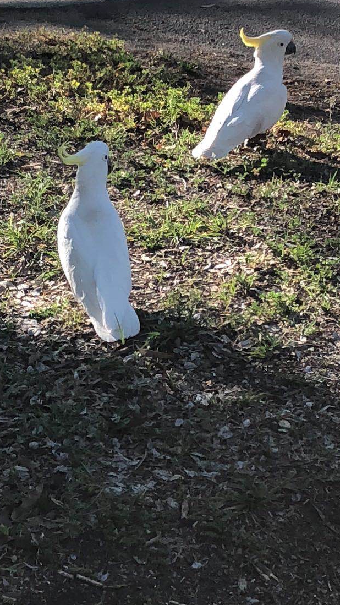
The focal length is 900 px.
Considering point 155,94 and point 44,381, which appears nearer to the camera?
point 44,381

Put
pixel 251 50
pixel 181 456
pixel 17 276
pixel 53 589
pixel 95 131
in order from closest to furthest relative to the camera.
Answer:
pixel 53 589
pixel 181 456
pixel 17 276
pixel 95 131
pixel 251 50

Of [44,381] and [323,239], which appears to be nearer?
[44,381]

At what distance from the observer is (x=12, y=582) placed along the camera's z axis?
8.37ft

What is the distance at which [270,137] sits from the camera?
5.13 meters

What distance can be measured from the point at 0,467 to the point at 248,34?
176 inches

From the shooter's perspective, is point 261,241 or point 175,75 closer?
point 261,241

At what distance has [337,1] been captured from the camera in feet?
23.3

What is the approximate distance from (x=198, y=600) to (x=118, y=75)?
12.6 feet

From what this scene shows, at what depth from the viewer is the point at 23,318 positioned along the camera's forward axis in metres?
3.64

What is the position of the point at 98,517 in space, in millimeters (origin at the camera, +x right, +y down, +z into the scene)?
(-224, 670, 2751)

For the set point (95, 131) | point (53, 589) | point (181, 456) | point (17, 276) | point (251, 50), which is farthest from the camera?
point (251, 50)

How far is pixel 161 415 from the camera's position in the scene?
3184 millimetres

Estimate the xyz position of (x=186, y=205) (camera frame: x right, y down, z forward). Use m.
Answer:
(0.08, -0.47, 4.45)

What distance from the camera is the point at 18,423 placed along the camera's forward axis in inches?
123

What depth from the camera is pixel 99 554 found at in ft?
8.70

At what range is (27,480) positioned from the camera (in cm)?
288

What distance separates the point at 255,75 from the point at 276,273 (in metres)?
1.32

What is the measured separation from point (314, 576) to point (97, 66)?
395cm

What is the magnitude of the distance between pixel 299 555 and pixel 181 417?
0.70 metres

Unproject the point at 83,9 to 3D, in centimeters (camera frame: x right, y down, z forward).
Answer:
(-63, -215, 680)

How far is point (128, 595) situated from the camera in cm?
255

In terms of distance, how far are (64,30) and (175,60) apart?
91 cm
